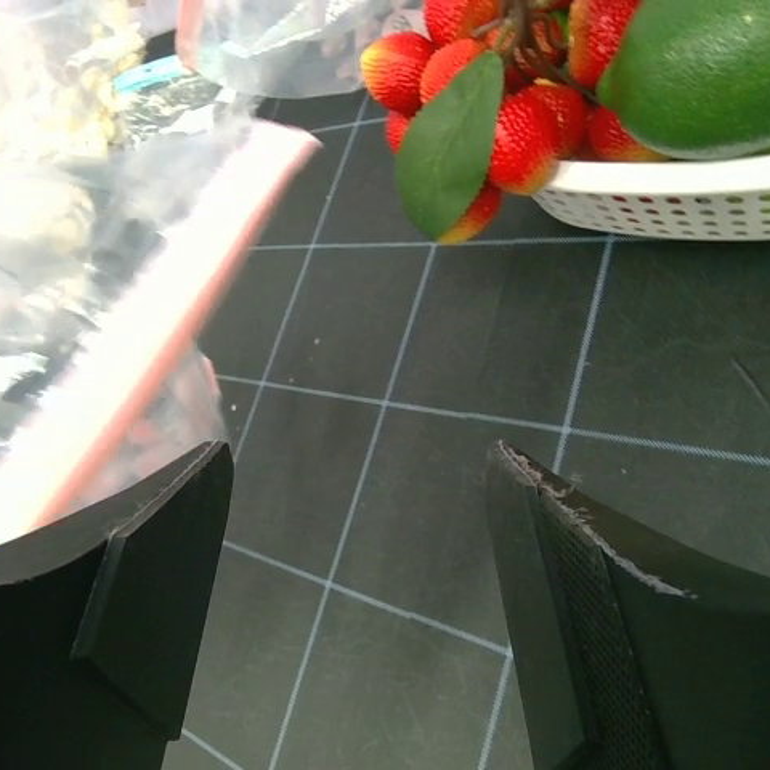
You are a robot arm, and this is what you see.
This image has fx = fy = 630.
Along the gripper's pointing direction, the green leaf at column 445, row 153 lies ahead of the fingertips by 0.151 meters.
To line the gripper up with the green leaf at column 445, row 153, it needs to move 0.034 meters to the right.
